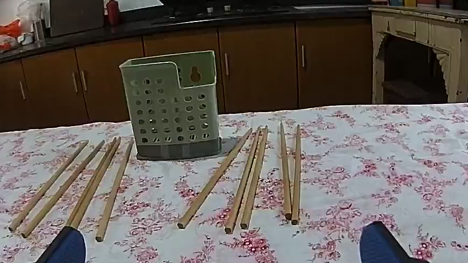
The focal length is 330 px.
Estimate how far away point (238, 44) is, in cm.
160.4
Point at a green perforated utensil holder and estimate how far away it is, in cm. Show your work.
Location: (171, 100)
Edges: (129, 111), (216, 102)
Apparent size = sqrt((216 - 129)^2 + (111 - 102)^2) = 87 px
Physical size: about 12.8 cm
Depth = focal length * physical size / apparent size = 330 * 12.8 / 87 = 48.6 cm
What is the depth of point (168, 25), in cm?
157.8
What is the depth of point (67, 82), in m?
1.69
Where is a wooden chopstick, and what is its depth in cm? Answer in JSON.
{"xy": [228, 160], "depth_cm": 46.5}
